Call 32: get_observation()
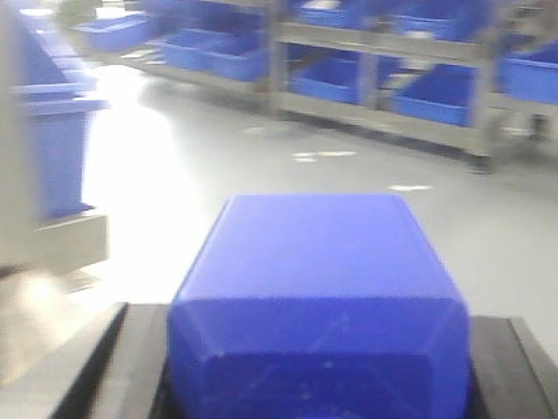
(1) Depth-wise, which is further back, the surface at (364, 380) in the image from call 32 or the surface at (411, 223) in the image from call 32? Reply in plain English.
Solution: Given the surface at (364, 380) in the image from call 32 and the surface at (411, 223) in the image from call 32, the farther one from the lens is the surface at (411, 223) in the image from call 32.
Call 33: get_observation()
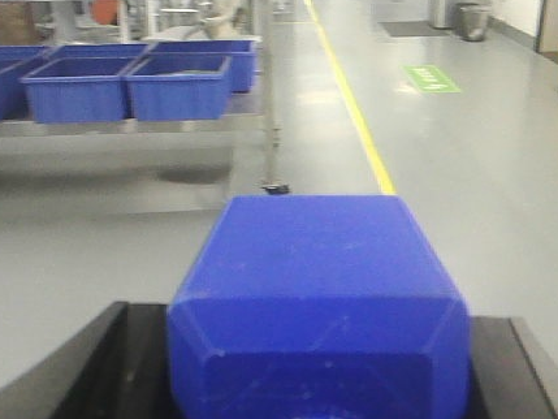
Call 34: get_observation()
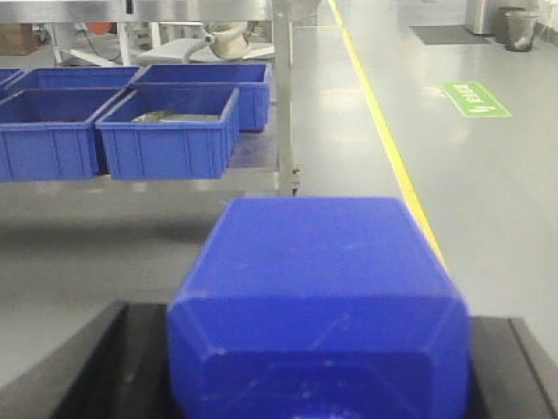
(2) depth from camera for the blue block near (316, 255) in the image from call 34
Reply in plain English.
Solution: From where the picture was taken, the blue block near (316, 255) in the image from call 34 is about 10.0 cm away.
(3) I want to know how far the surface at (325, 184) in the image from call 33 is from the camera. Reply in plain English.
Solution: As far as I can tell, the surface at (325, 184) in the image from call 33 is 277.3 cm from the camera.
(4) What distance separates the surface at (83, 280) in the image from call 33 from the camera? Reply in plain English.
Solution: The z-distance from the camera to the surface at (83, 280) in the image from call 33 is 211.0 cm.
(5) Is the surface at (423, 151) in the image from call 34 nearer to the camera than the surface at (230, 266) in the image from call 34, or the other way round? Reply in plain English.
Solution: Measured from the camera, the closer of the surface at (230, 266) in the image from call 34 and the surface at (423, 151) in the image from call 34 is the surface at (230, 266) in the image from call 34.
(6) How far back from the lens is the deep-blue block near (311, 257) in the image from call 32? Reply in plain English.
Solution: The z-distance from the camera to the deep-blue block near (311, 257) in the image from call 32 is 10.1 cm.
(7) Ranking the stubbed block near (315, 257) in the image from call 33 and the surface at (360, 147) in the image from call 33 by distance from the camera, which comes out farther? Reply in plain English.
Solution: Of the stubbed block near (315, 257) in the image from call 33 and the surface at (360, 147) in the image from call 33, the more remote from the camera is the surface at (360, 147) in the image from call 33.
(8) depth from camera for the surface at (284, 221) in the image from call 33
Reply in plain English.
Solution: From the lens, the surface at (284, 221) in the image from call 33 is about 12.8 cm away.
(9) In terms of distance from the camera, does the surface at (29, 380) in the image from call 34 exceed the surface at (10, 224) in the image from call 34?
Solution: no
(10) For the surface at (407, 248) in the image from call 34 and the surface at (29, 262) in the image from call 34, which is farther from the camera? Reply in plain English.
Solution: Between the surface at (29, 262) in the image from call 34 and the surface at (407, 248) in the image from call 34, the one that lies farther from the camera is the surface at (29, 262) in the image from call 34.
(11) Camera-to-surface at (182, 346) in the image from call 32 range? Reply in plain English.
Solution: The surface at (182, 346) in the image from call 32 lies at roughly 9.0 cm from the camera.
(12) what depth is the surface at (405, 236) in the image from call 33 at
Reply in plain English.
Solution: In camera coordinates, the surface at (405, 236) in the image from call 33 has a depth of 11.6 cm.
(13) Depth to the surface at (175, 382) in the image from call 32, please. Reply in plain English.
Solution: The estimated depth of the surface at (175, 382) in the image from call 32 from the camera is 9.5 cm.
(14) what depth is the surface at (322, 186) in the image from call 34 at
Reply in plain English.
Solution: As far as I can tell, the surface at (322, 186) in the image from call 34 is 287.6 cm from the camera.
